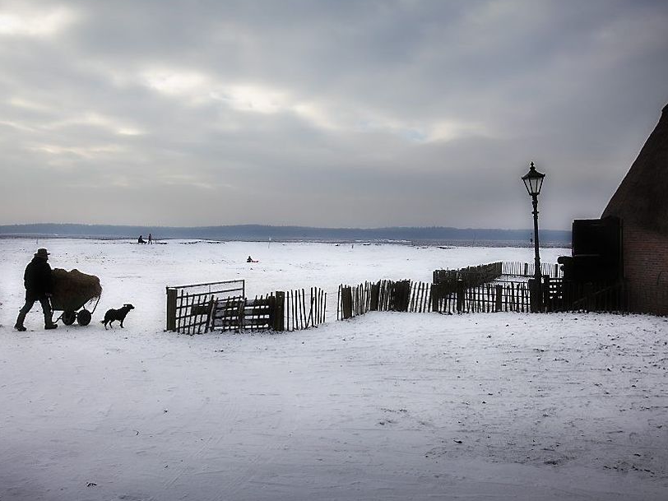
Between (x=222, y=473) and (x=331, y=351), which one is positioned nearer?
(x=222, y=473)

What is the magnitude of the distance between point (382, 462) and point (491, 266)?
27.6 meters

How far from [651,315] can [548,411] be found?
10.2m

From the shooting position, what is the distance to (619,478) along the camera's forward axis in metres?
4.97

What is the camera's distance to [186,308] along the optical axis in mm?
12974

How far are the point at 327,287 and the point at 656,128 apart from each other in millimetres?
15622

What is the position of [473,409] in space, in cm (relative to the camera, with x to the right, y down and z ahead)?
(214, 245, 701)

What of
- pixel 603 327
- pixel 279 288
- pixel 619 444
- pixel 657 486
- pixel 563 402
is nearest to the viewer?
pixel 657 486

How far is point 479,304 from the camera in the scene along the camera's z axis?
57.1ft

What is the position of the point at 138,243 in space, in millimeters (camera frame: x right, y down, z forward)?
(-34609, -1135, 77384)

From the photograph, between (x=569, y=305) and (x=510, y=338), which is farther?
(x=569, y=305)

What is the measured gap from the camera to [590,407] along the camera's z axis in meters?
7.12

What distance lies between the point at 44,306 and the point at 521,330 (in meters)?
13.2

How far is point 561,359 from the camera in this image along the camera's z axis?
32.4 ft

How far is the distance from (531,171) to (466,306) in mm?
5113

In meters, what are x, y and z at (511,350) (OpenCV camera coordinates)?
(4.08, 2.33, 10.56)

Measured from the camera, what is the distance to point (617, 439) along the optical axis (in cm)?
598

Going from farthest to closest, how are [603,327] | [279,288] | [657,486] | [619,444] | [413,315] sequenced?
[279,288]
[413,315]
[603,327]
[619,444]
[657,486]

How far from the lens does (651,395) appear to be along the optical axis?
766 centimetres

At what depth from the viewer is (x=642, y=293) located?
15558 mm

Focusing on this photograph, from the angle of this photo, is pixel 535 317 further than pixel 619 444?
Yes

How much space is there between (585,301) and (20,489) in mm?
16017

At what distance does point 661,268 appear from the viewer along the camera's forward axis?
15.0m
